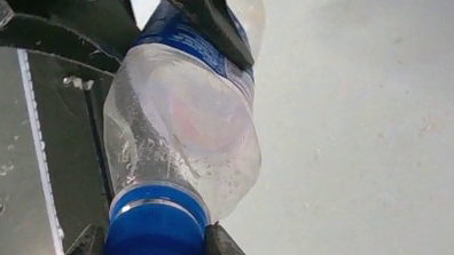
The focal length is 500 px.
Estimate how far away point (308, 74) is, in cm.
37.3
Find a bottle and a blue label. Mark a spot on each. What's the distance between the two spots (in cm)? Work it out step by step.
Bottle: at (180, 132), depth ≈ 17.6 cm
Blue label: at (170, 30), depth ≈ 21.2 cm
Gap in the image plane ≈ 4.7 cm
Depth gap = 21.2 − 17.6 = 3.6 cm
Distance = √(gap in the image plane² + depth gap²) = √(4.7² + 3.6²) = 5.9 cm
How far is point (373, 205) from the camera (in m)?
0.343
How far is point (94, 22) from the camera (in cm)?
21.2
